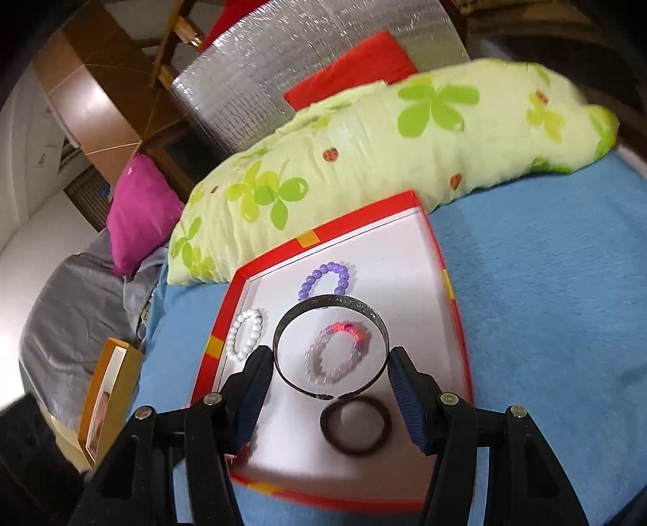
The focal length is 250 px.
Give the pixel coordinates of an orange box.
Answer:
(107,397)

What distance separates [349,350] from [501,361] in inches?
4.62

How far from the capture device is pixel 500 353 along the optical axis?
0.435 ft

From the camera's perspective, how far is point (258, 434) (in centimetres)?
19.0

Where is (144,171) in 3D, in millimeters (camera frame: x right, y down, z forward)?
(-635, -392, 620)

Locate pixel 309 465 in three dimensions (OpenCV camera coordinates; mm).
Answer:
(-13, 134, 150)

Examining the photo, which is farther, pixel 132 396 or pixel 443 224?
pixel 132 396

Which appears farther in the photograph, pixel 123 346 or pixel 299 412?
pixel 123 346

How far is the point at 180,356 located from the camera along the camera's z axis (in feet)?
1.203

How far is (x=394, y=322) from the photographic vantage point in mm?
189

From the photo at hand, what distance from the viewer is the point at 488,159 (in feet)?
0.614

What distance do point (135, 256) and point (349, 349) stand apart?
837mm

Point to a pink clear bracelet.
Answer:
(338,353)

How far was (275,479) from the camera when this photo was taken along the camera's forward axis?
153 mm

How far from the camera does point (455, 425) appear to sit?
0.197 ft

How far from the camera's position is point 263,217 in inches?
13.02

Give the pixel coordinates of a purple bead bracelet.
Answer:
[328, 276]

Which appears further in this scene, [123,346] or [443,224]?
[123,346]

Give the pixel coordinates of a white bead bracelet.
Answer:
[246, 333]

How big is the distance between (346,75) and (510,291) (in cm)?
73.4

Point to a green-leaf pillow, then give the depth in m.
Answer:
(384,154), 0.231 m

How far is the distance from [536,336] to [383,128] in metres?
0.241

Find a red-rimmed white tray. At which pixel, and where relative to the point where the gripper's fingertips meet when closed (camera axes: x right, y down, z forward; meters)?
[414,283], offset (0.072, -0.038, 0.071)
